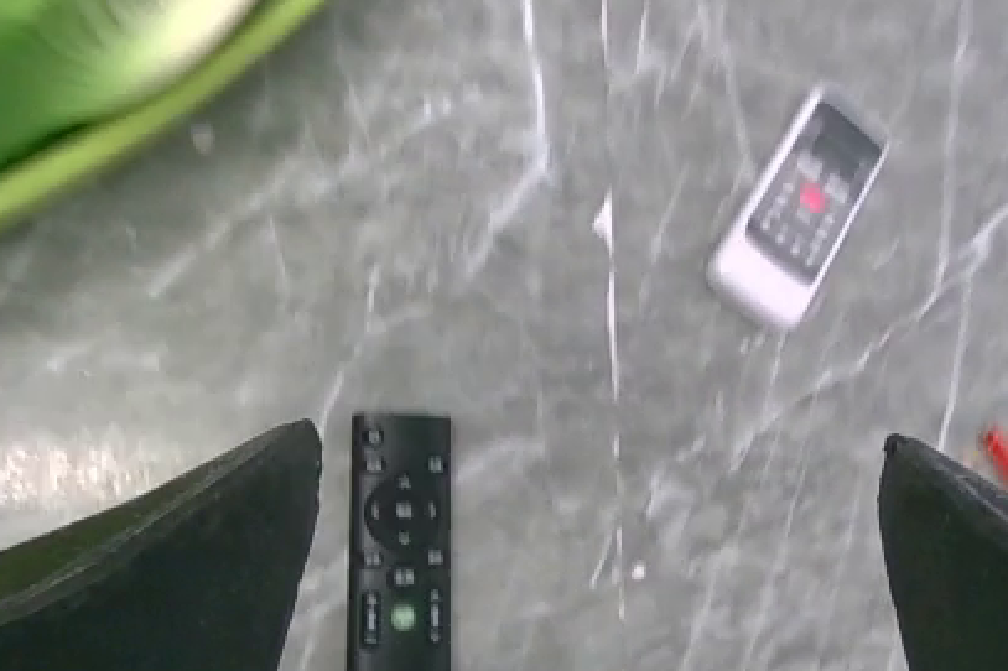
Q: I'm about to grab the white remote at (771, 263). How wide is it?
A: 5.3 cm
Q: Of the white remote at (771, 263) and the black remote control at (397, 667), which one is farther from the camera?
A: The white remote
